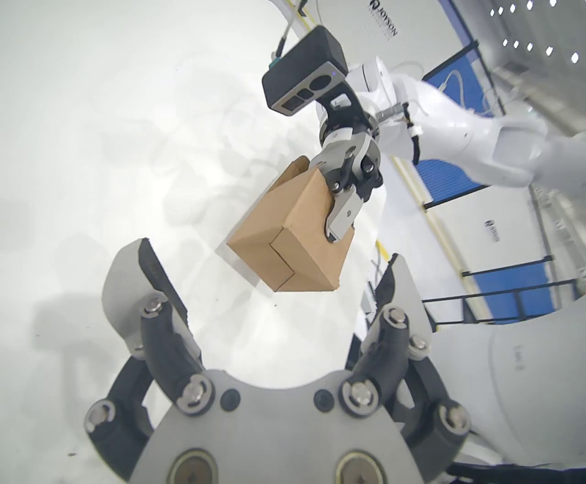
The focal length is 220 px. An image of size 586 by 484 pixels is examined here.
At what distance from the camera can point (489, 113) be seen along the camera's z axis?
2.068 meters

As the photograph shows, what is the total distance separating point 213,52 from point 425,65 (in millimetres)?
2789

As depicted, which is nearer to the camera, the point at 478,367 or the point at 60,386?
the point at 60,386

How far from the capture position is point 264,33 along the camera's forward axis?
43.3 centimetres

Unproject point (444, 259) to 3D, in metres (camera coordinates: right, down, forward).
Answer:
(2.289, 0.184, 2.973)

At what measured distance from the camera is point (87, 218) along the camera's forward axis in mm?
170

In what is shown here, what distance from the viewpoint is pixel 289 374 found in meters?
0.265

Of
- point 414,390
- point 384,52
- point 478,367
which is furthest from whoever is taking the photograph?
point 384,52

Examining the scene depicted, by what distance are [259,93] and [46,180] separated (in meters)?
0.332

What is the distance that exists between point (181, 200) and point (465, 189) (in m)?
3.409

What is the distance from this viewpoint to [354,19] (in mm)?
2084

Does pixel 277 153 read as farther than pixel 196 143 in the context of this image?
Yes

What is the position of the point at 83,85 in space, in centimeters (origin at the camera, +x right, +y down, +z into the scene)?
(-18.7, -15.3, 19.0)

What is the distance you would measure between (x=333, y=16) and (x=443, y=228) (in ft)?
9.566

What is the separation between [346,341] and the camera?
1.175 feet

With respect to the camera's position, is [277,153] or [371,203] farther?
[371,203]

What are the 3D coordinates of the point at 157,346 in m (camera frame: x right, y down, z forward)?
(-0.037, 0.030, 0.064)

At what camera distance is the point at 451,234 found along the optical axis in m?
2.995

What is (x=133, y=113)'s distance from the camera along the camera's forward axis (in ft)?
0.715

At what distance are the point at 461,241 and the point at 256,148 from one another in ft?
12.140

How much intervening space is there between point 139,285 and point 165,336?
2.6cm

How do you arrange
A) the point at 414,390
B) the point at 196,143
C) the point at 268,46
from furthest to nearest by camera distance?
the point at 268,46
the point at 196,143
the point at 414,390

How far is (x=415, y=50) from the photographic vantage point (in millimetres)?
2018
